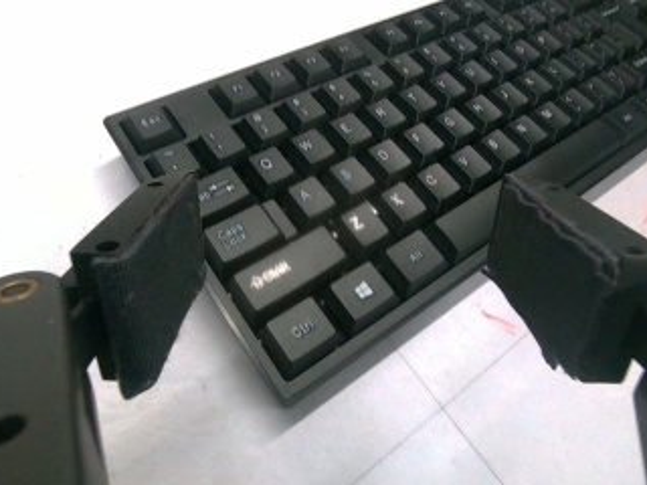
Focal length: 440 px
Which one is deeper in the image, the spot at [385, 279] or the spot at [35, 138]?
spot at [35, 138]

So how far away from us is the spot at [98, 298] in this picture, in centimeters?
7.6

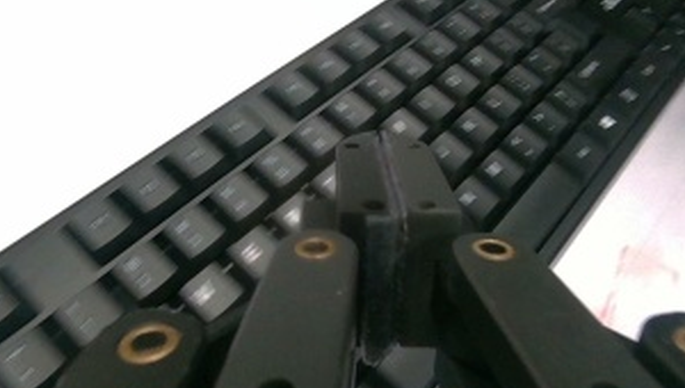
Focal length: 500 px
Which one is deeper in the image, the spot at [485, 293] or the spot at [683, 256]?
spot at [683, 256]

So how far away from us is the spot at [174, 62] in this picture, in centimeters?
22.0

